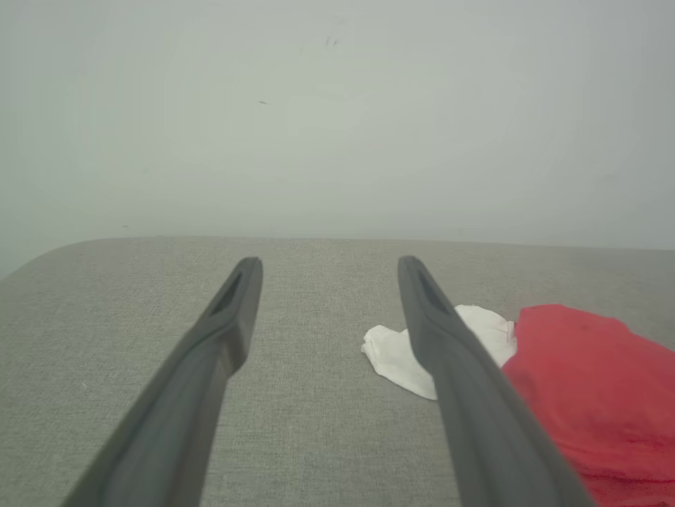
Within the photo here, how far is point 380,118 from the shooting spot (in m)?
0.56

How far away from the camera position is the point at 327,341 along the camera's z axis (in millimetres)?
299

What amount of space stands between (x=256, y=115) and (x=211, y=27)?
136 millimetres

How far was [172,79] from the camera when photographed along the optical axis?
1.722 ft

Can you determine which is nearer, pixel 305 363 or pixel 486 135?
pixel 305 363

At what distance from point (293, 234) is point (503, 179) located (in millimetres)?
404

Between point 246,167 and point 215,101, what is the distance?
11.3 cm

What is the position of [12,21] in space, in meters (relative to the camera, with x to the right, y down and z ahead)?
(-0.485, -0.345, 0.475)

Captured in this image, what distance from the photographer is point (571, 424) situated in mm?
199

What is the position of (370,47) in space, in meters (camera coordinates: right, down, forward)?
(0.049, -0.314, 0.512)

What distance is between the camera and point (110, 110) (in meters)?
0.54

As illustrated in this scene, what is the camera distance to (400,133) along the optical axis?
576mm

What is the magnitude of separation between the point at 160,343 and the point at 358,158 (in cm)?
42.9

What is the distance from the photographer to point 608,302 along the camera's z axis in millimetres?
369

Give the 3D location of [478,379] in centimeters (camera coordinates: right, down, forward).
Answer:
(2.7, 2.4, 6.6)

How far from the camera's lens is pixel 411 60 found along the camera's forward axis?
0.52 meters

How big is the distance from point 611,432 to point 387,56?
52.8 centimetres

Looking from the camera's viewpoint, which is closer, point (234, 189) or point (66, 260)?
point (66, 260)

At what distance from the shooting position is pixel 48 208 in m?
0.62

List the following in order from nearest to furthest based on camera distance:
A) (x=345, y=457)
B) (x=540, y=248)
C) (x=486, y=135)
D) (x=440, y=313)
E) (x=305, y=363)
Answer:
(x=440, y=313) → (x=345, y=457) → (x=305, y=363) → (x=540, y=248) → (x=486, y=135)

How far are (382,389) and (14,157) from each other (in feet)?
2.38

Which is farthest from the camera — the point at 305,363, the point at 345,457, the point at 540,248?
the point at 540,248

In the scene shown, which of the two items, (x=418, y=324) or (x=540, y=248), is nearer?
(x=418, y=324)
